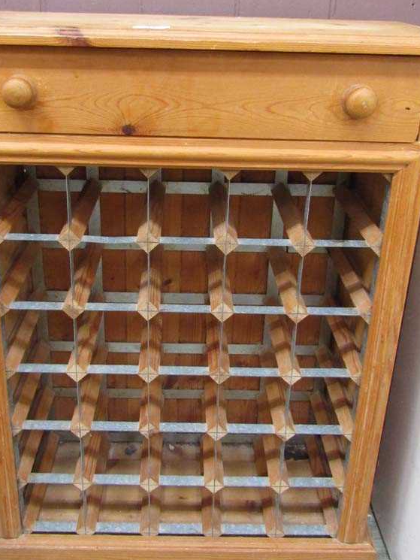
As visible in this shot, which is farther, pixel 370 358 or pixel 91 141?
pixel 370 358

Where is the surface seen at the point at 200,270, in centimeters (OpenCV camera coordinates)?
(-2, -2, 154)

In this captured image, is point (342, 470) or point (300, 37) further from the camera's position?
point (342, 470)

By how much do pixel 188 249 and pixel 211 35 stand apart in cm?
66

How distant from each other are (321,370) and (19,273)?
2.06ft

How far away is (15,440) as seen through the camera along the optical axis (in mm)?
1258

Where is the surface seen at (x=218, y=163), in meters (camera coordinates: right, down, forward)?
(0.01, -0.19, 1.02)

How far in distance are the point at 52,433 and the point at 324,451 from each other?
26.9 inches

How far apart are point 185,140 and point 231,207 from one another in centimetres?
46

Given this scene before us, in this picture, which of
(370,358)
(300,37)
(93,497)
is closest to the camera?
(300,37)

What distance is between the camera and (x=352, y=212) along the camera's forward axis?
1.23 metres

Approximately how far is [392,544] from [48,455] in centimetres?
84

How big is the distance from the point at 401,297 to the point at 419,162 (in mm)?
247

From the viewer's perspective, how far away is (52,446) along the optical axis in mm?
1564

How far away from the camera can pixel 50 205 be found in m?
1.43

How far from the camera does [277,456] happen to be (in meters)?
1.39

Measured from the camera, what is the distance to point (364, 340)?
119 cm

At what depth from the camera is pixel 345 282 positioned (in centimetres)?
125

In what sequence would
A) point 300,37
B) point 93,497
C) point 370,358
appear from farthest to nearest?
point 93,497
point 370,358
point 300,37

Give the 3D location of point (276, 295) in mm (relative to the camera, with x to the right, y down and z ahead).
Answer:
(165, 36, 1560)

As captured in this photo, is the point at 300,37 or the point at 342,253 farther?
the point at 342,253

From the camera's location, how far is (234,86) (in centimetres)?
96

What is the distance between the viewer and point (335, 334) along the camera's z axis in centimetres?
131
